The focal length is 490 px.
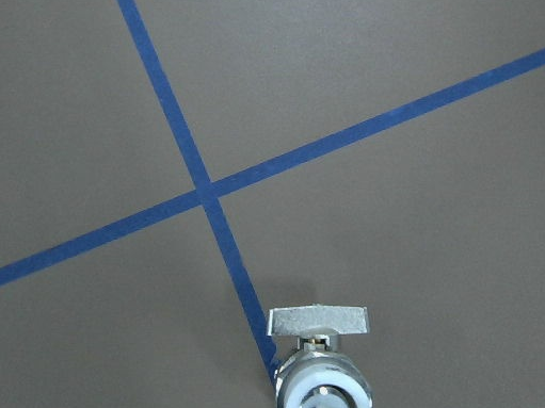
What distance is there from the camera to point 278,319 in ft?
0.789

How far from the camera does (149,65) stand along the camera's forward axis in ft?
1.020

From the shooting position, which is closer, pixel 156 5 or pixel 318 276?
pixel 318 276

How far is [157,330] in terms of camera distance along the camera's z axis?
285 millimetres

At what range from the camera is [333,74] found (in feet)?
1.011

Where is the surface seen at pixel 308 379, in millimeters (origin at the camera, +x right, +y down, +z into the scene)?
(15, 71, 201)

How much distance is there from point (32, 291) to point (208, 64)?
17.1 centimetres

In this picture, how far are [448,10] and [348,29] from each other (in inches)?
2.64

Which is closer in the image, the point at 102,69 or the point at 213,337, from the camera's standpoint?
the point at 213,337

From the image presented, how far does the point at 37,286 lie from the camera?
0.953 feet

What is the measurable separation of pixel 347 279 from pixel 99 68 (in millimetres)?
201

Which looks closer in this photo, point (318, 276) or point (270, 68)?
point (318, 276)

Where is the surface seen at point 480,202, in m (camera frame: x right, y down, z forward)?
(0.126, -0.001, 0.293)

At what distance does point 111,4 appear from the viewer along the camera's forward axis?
31.8cm

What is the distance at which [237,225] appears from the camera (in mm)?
294

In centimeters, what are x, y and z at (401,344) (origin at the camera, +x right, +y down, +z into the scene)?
(7.4, 8.1, 28.1)

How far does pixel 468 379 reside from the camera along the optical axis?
278 millimetres

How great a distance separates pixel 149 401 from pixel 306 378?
12.0 centimetres

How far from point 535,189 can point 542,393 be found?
0.390ft

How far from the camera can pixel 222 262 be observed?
0.291 m

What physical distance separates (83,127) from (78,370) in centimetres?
14.3
